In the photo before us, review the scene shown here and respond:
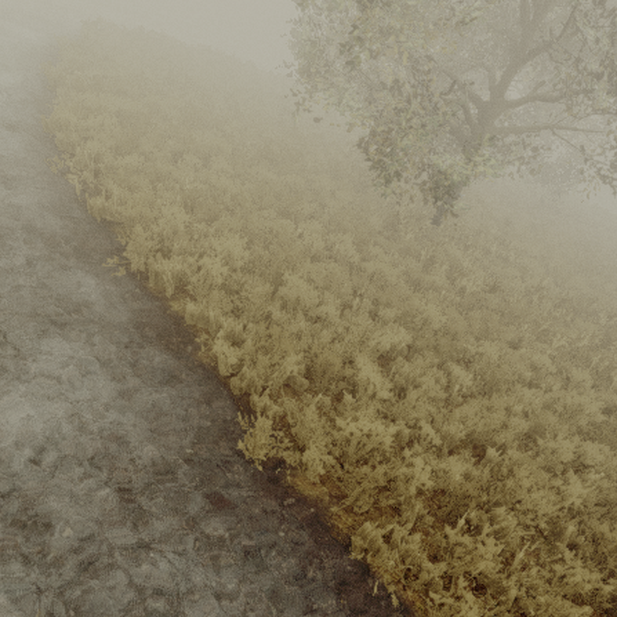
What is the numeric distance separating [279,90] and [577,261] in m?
17.2

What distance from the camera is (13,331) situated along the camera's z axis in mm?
4926

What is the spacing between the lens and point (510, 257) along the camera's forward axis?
1283 cm

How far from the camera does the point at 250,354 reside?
210 inches

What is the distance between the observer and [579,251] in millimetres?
17669

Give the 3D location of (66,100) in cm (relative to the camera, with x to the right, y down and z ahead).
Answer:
(-588, -503, 1162)

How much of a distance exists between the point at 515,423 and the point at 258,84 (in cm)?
2129

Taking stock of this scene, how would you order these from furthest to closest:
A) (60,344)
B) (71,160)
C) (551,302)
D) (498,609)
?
(551,302), (71,160), (60,344), (498,609)

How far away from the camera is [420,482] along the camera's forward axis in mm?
4368

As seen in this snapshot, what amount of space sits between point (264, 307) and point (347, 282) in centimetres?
198

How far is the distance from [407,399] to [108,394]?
349 centimetres

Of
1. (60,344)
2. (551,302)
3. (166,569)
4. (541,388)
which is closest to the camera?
(166,569)

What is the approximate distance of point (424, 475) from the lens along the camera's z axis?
14.5 feet

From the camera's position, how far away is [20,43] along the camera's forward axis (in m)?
15.2

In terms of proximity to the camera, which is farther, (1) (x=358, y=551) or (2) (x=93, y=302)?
(2) (x=93, y=302)

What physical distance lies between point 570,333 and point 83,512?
943 cm

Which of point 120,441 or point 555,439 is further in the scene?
point 555,439

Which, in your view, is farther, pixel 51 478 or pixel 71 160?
pixel 71 160

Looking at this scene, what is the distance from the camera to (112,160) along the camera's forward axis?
29.0 feet

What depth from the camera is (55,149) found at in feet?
30.2

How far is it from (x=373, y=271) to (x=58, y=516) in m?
6.87

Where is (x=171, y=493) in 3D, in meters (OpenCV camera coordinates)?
(-1.23, 1.69, 3.91)

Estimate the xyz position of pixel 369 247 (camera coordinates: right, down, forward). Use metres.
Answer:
(1.31, -1.24, 9.49)
